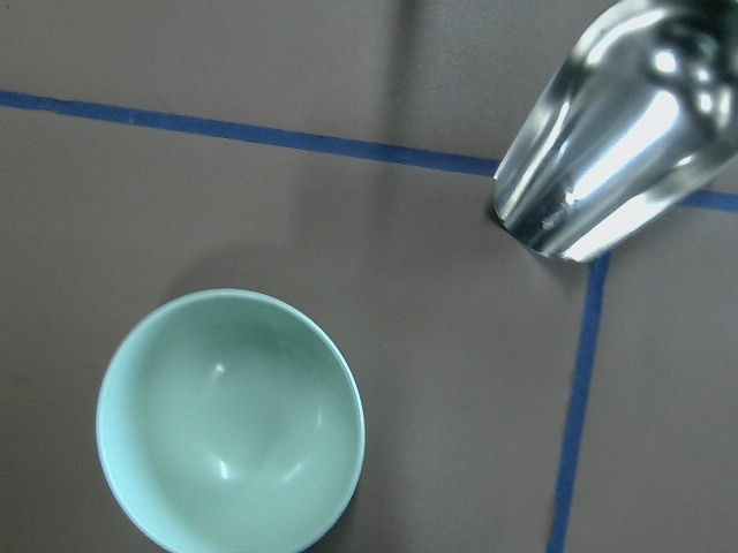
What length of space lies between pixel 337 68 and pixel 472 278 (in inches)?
5.83

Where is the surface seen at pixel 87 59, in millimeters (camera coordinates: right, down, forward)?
(-176, -134, 330)

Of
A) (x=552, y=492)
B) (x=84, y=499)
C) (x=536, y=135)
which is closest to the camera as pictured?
(x=536, y=135)

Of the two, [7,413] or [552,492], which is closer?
[552,492]

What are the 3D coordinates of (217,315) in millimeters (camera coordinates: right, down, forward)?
(-84, 22, 294)

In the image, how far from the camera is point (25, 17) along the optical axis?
333 mm

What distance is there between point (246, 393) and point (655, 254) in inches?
9.85

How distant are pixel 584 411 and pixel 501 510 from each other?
76mm

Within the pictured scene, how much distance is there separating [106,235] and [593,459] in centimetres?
32.0

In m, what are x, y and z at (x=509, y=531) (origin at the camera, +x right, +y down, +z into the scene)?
(0.081, 0.150, 0.311)

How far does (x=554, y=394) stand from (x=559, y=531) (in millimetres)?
80

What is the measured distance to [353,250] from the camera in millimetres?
317

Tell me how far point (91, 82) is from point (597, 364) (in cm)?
34.9

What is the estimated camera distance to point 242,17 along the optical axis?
322mm

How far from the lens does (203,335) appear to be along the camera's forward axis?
30.2 centimetres

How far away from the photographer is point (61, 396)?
333 millimetres

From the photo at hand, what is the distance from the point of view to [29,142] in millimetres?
333

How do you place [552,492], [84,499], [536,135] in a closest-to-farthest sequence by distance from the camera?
[536,135] → [552,492] → [84,499]

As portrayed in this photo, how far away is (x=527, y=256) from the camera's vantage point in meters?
0.309

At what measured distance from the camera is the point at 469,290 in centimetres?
31.2

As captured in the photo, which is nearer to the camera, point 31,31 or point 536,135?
point 536,135

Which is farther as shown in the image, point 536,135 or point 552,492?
point 552,492

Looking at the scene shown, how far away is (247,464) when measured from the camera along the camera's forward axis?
310mm
